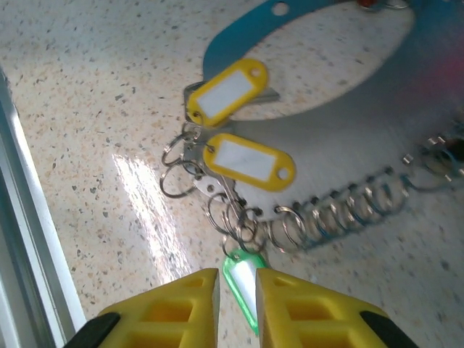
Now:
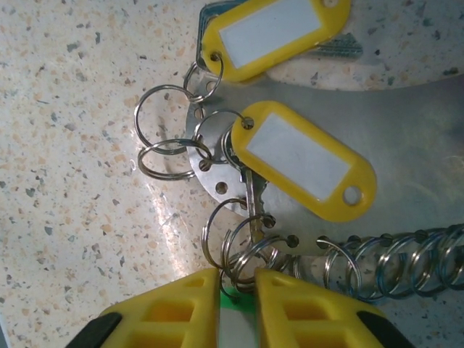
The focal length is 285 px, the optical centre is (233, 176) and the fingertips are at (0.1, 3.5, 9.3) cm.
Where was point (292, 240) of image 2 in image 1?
[258, 211]
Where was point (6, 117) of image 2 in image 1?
[77, 144]
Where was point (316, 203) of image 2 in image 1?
[262, 183]
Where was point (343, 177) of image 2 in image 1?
[273, 164]
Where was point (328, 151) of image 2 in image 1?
[260, 152]
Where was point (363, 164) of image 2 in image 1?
[283, 155]
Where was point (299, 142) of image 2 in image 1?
[243, 152]
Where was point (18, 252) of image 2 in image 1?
[85, 232]
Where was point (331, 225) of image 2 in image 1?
[278, 195]
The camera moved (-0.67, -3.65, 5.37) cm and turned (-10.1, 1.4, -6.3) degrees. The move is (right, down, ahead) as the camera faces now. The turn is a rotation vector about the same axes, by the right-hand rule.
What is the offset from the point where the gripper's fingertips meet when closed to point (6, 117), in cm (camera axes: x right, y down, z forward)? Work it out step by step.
Match in image 1: (77, 144)
Lens distortion: small
Without the rotation = (77, 144) rotated by (10.1, -1.4, 6.3) degrees = (69, 72)
Shift in x = 69 - 6 = 63 px
Pixels from centre = 69 - 233 = -164 px
Depth = (focal length * move right - pixels from centre * move ahead) / shift = (285 * (-0.67) - (-164) * 5.37) / 63 = (-190.95 - (-880.68)) / 63 = 689.73 / 63 = 10.9 cm
Right of the camera = (x - centre x) * depth / focal length = (6 - 233) * 10.9 / 285 = -8.7 cm
Down from the camera = (y - centre y) * depth / focal length = (117 - 176) * 10.9 / 285 = -2.3 cm
Offset = (right, down, depth) - fingertips = (-8.7, -2.3, 10.9) - (0.1, 3.5, 9.3) = (-8.8, -5.8, 1.6) cm
If I closed now, would that point be between the fingertips? no
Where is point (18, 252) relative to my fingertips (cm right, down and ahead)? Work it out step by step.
Match in image 1: (85, 232)
Lens distortion: small
Without the rotation = (85, 232) rotated by (10.1, -1.4, 6.3) degrees = (76, 165)
Shift in y = 165 - 252 = -87 px
Pixels from centre = 165 - 176 = -11 px
Depth = (focal length * move down - pixels from centre * move ahead) / shift = (285 * (-3.65) - (-11) * 5.37) / (-87) = (-1040.25 - (-59.07)) / (-87) = -981.18 / (-87) = 11.3 cm
Right of the camera = (x - centre x) * depth / focal length = (18 - 233) * 11.3 / 285 = -8.5 cm
Down from the camera = (y - centre y) * depth / focal length = (252 - 176) * 11.3 / 285 = 3.0 cm
Offset = (right, down, depth) - fingertips = (-8.5, 3.0, 11.3) - (0.1, 3.5, 9.3) = (-8.6, -0.5, 2.0) cm
If I closed now, would that point be between the fingertips? no
